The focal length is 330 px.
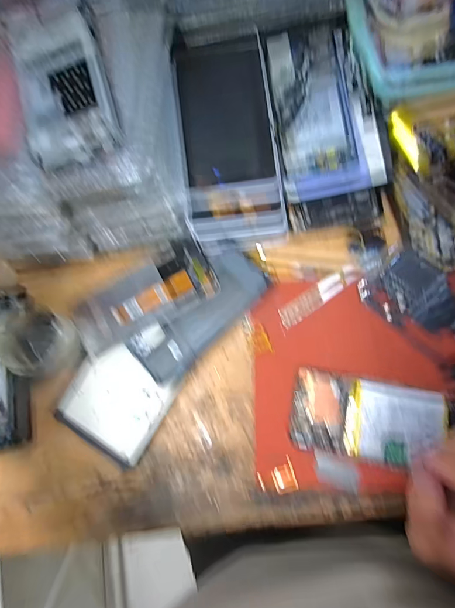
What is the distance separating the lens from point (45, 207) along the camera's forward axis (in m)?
0.283

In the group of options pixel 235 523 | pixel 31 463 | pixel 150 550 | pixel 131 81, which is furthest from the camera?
pixel 150 550

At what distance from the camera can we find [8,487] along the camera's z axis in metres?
0.342

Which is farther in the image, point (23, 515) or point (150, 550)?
point (150, 550)

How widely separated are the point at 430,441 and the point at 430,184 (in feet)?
0.827

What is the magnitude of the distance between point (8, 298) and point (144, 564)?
3.079ft

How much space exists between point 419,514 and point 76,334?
1.114 ft

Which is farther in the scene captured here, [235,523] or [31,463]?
[31,463]

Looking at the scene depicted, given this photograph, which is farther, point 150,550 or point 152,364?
point 150,550

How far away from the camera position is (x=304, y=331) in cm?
34.6

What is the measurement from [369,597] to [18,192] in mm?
463

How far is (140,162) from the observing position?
0.257 metres

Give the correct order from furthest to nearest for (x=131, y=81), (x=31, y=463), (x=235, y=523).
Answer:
(x=31, y=463) > (x=235, y=523) > (x=131, y=81)

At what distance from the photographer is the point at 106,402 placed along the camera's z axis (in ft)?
1.145

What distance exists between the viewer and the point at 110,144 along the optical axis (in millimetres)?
252

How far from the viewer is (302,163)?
0.334 meters

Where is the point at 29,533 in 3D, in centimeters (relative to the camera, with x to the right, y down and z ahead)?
(-19.8, 22.9, 33.3)

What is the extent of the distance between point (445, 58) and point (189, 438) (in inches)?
19.03

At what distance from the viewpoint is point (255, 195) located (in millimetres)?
334

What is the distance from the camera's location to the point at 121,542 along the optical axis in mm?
959

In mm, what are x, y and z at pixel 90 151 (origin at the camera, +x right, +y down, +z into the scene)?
(-105, -117, 254)

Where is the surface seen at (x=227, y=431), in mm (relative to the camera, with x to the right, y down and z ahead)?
(0, 129, 335)

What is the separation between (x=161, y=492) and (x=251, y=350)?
0.165 meters
